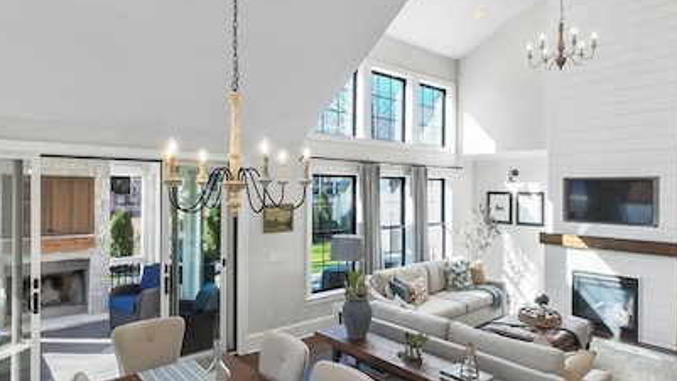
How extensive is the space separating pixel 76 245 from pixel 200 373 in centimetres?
502

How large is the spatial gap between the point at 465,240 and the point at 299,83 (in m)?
4.62

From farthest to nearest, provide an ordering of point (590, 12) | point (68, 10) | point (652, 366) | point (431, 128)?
point (431, 128)
point (590, 12)
point (652, 366)
point (68, 10)

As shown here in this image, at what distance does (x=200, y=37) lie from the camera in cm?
366

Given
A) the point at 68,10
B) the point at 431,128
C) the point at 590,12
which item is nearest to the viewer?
the point at 68,10

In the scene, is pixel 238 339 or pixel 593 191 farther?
pixel 593 191

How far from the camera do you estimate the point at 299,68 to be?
14.6 feet

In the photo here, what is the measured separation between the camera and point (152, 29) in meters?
3.43

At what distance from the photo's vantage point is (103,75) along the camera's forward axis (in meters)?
3.64

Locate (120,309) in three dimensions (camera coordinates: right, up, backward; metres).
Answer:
(-2.81, -1.53, -5.79)

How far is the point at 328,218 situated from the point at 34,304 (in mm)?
3505

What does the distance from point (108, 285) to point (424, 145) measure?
5.45 m

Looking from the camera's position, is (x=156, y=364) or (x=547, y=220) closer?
(x=156, y=364)

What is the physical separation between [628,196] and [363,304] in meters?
4.31

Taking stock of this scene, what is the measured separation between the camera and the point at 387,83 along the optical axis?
7102mm

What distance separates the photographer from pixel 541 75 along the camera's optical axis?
6.90 m

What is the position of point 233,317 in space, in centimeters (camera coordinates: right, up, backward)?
(-121, -146, -518)

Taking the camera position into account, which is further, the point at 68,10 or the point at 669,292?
the point at 669,292

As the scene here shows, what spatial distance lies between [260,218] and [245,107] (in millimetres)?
1401

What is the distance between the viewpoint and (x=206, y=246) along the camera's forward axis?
5.10 m

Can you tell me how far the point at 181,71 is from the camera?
3905mm

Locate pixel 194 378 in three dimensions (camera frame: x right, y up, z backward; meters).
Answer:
(-0.83, -1.09, -2.62)

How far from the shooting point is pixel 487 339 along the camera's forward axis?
3.21 m
